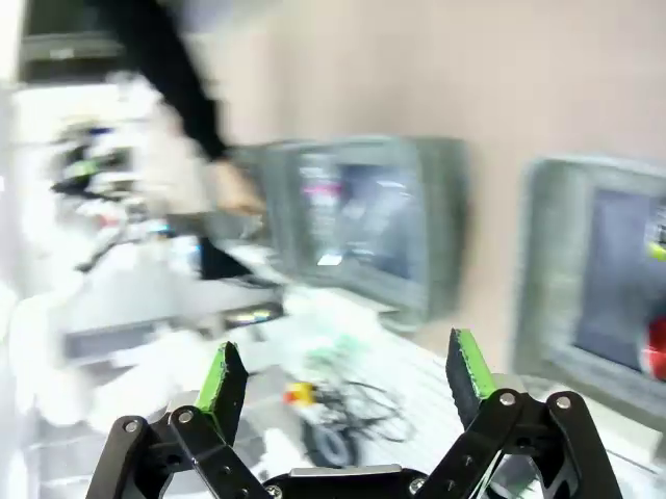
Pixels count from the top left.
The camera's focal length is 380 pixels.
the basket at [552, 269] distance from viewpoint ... 329 mm
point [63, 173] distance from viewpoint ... 4263 mm
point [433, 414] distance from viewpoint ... 710 mm
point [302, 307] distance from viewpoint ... 1017 mm
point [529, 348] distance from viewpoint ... 347 mm
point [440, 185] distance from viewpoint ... 390 mm
